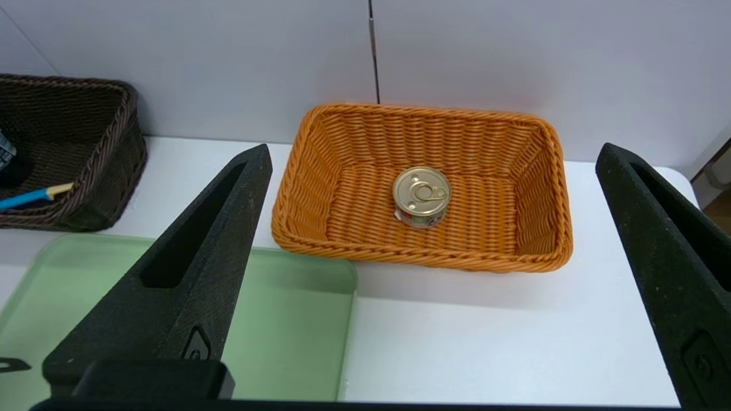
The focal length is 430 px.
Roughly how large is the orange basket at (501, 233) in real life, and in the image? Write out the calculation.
Physical span ~ 29.5 cm
Edges: (283, 178), (567, 196)
Span in the image = sqrt((567 - 283)**2 + (196 - 178)**2) = 285 px
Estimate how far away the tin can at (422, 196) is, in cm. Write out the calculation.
Physical span ~ 7.3 cm
Edges: (422, 166), (422, 228)
Span in the image = 228 - 166 = 62 px
Depth = focal length * physical span / span in the image = 430 * 7.3 / 62 = 50.6 cm
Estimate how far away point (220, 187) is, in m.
0.099
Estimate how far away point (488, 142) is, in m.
0.517
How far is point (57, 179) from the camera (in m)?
0.565
